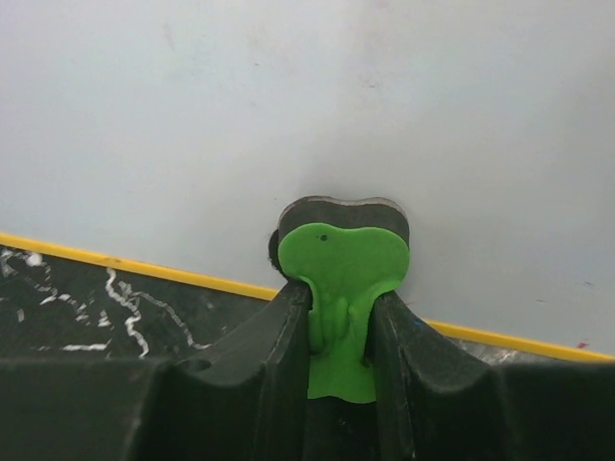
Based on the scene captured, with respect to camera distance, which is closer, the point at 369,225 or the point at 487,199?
the point at 369,225

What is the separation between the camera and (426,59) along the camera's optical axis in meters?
0.143

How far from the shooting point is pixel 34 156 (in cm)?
18.1

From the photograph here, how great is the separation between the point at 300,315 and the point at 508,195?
89 millimetres

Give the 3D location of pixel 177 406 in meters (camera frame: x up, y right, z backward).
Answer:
(-0.016, -0.012, -0.042)

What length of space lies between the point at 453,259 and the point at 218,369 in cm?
10.5

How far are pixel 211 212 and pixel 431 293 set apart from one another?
0.089 metres

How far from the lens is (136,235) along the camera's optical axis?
7.01 inches

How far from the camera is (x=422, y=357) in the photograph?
0.079 m

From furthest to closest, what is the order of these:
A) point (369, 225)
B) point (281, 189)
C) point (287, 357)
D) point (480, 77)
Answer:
1. point (281, 189)
2. point (480, 77)
3. point (369, 225)
4. point (287, 357)

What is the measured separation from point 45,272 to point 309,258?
0.418 ft

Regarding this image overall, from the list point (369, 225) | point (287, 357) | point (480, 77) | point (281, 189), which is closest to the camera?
point (287, 357)

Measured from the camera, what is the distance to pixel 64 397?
33 mm

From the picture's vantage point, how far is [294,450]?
100 millimetres

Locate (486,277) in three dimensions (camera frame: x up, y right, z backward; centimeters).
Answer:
(-1.7, 6.5, -15.1)

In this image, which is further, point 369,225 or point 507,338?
point 507,338

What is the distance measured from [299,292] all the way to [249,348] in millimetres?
40

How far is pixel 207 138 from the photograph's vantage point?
165mm

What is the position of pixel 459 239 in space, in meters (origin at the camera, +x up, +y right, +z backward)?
(-0.003, 0.055, -0.151)

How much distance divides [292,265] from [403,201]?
0.055 meters

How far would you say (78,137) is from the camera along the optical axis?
17.6 cm

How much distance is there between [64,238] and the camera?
185 mm

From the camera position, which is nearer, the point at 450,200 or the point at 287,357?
the point at 287,357
